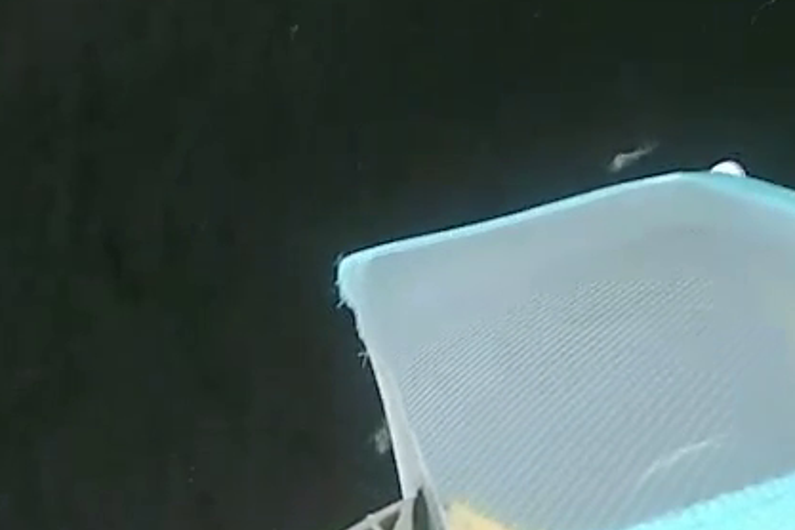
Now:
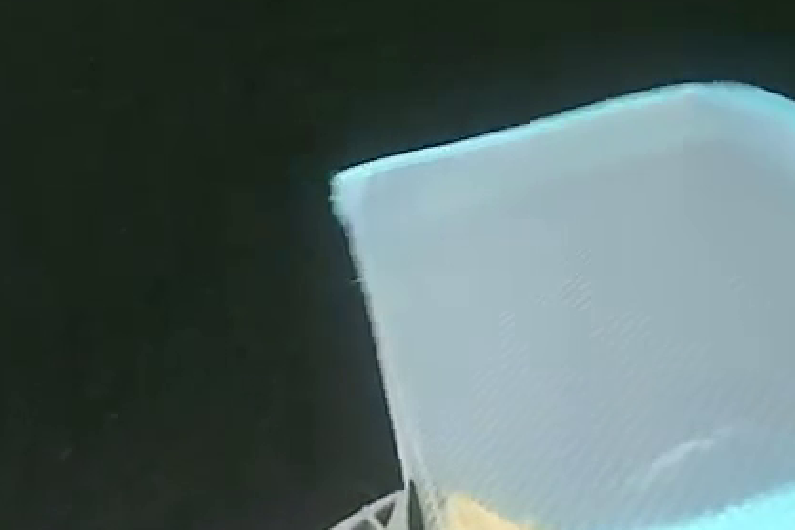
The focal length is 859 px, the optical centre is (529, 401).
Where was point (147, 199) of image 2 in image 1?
[13, 323]
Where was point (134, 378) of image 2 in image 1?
[33, 496]
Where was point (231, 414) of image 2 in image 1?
[133, 509]
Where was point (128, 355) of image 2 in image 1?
[23, 475]
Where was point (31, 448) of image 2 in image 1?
out of view
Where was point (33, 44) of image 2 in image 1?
out of view
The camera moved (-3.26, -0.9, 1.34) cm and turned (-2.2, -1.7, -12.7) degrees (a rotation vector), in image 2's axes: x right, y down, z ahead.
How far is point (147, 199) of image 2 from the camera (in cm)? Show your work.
In image 1: (13, 323)
Lens distortion: small
Without the rotation = (13, 323) rotated by (2.2, 1.7, 12.7) degrees = (76, 184)
Shift in x = 76 - 147 = -71 px
Pixels from centre = 76 - 529 = -453 px
Depth = (focal length · move right - pixels from centre · move ahead) / shift = (859 · (-3.26) - (-453) · 1.34) / (-71) = (-2800.34 - (-607.02)) / (-71) = -2193.32 / (-71) = 30.9 cm
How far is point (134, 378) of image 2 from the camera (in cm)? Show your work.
In image 1: (33, 496)
Lens distortion: small
Without the rotation = (33, 496) rotated by (2.2, 1.7, 12.7) degrees = (62, 355)
Shift in x = 62 - 134 = -72 px
Pixels from centre = 62 - 529 = -467 px
Depth = (focal length · move right - pixels from centre · move ahead) / shift = (859 · (-3.26) - (-467) · 1.34) / (-72) = (-2800.34 - (-625.78)) / (-72) = -2174.56 / (-72) = 30.2 cm
